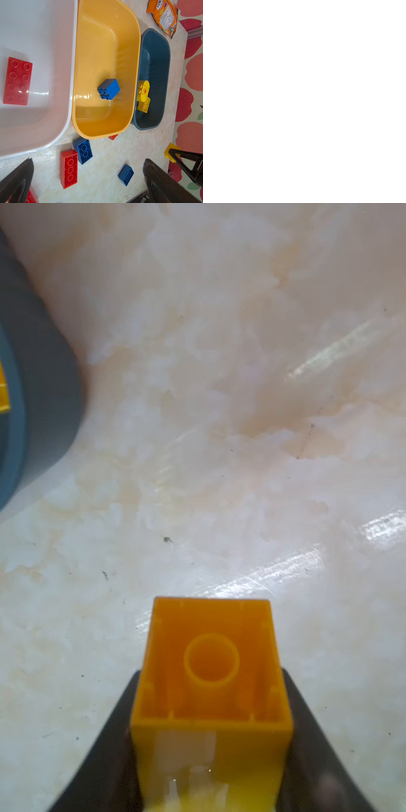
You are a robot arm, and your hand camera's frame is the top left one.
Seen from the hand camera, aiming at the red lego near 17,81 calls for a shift up.
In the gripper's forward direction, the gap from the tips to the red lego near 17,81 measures 105 millimeters.
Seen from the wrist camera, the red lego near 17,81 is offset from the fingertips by 104 millimeters left.
